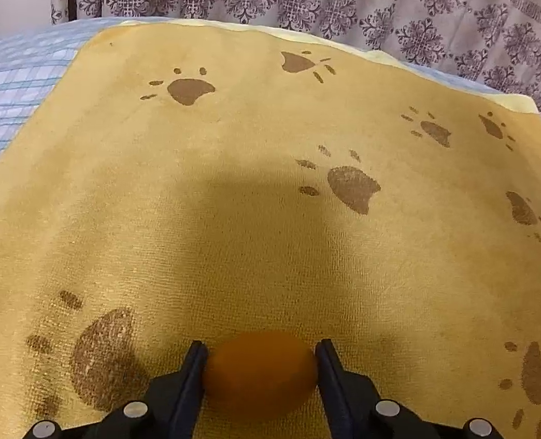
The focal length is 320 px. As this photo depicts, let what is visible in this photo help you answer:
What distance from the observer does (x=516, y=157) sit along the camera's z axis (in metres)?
0.311

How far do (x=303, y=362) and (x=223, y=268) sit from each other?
6.0cm

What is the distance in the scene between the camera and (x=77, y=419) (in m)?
0.088

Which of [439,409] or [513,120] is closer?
[439,409]

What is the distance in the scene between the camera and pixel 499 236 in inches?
8.24

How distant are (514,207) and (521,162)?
12.4 cm

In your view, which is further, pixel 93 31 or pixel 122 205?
pixel 93 31

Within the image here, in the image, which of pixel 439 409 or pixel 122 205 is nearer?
pixel 439 409

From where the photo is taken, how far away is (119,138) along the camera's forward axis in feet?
0.636

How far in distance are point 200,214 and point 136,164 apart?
0.057 m

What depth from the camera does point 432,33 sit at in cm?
61.0

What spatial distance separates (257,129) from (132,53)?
17.4 centimetres

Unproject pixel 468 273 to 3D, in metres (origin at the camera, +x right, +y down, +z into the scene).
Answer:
(0.131, 0.031, 0.180)

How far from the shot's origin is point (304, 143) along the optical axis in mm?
226

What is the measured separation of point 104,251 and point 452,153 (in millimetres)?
302

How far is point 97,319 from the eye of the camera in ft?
0.378

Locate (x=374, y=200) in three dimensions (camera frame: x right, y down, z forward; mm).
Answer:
(68, -14, 201)

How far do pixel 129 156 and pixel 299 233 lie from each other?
11.4 centimetres

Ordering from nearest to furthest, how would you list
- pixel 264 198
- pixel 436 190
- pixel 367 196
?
pixel 264 198 → pixel 367 196 → pixel 436 190

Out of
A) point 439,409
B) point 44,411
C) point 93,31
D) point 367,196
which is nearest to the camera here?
point 44,411

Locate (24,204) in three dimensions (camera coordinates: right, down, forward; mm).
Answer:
(-141, -15, 144)

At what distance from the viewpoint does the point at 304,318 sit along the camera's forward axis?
14.0cm

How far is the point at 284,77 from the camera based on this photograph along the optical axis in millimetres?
285
